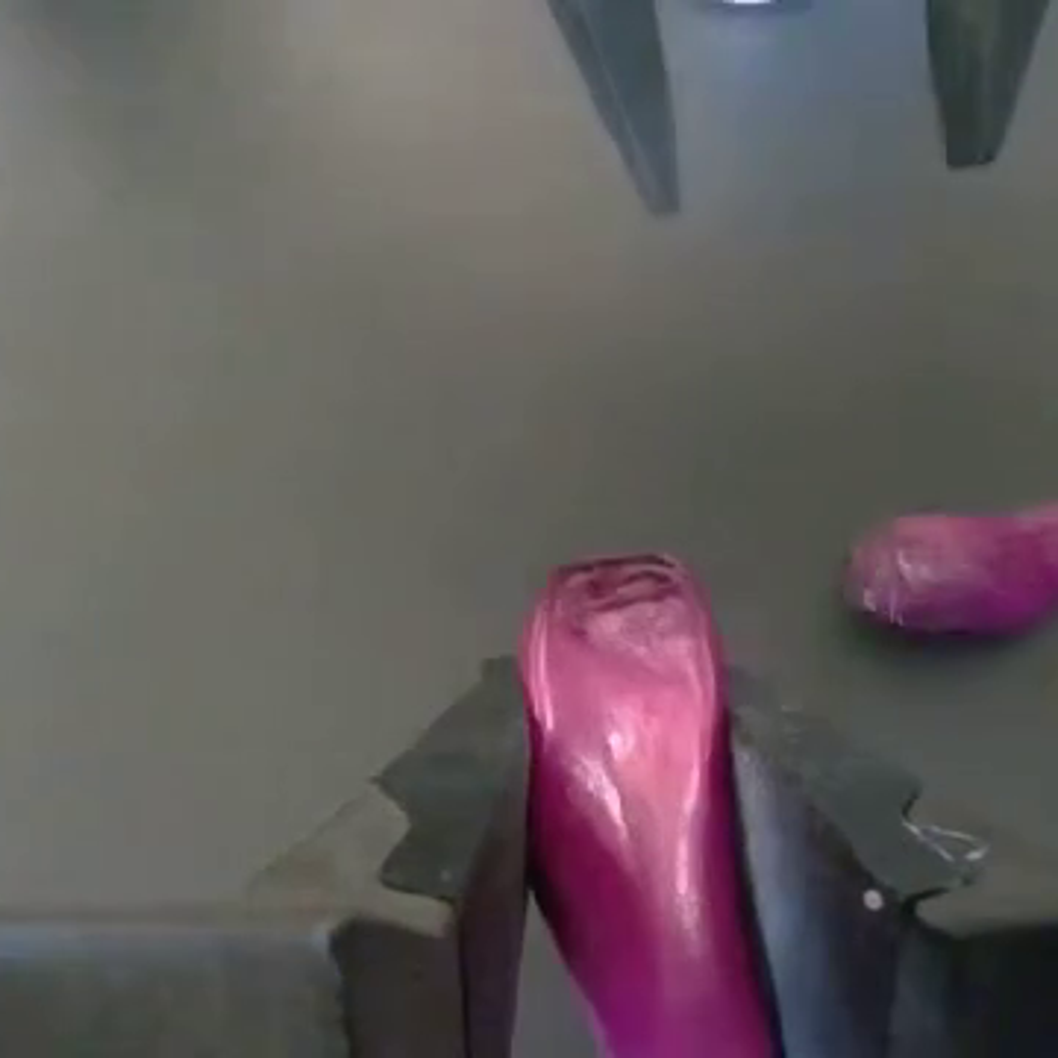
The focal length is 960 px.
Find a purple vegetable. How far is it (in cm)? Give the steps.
Location: (950, 571)
Edges: (986, 517), (1002, 633)
Size in the image = sqrt((1002 - 986)^2 + (633 - 517)^2) = 117 px
Physical size ≈ 2.0 cm
Depth = focal length * physical size / size in the image = 960 * 2.0 / 117 = 16.4 cm
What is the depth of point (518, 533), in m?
0.197
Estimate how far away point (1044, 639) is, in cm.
17.0
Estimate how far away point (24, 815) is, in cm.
18.0
